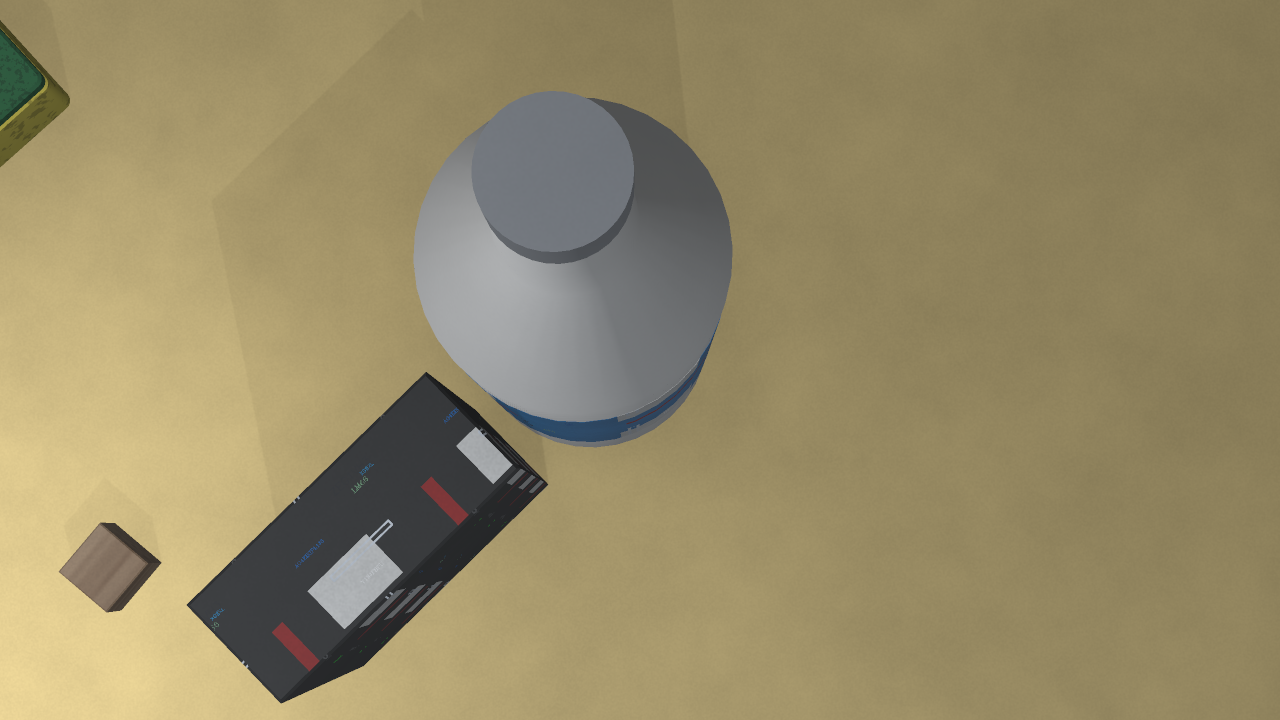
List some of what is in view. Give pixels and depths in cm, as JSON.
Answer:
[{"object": "block", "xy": [110, 567], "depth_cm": 66.6}]

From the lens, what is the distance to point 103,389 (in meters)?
0.691

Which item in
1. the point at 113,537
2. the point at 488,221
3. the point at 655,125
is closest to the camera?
the point at 488,221

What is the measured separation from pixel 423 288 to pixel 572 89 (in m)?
0.212

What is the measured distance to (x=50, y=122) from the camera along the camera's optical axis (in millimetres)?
696

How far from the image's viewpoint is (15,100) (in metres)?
0.662

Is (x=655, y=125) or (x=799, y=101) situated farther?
(x=799, y=101)

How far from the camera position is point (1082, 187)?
2.283 ft

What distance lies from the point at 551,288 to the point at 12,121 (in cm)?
29.5

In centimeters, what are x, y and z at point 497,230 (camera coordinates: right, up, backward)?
(-2.6, 2.4, -39.1)

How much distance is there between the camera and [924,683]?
2.239ft

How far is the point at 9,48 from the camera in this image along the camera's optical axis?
66.4 cm

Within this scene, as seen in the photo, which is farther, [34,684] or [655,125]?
[34,684]

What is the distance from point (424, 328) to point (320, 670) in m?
0.175

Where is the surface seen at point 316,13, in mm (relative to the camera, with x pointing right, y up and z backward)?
(-106, 114, -701)

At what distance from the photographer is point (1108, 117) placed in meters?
0.698

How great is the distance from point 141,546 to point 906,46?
0.974 ft

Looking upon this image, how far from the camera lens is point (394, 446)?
531 millimetres
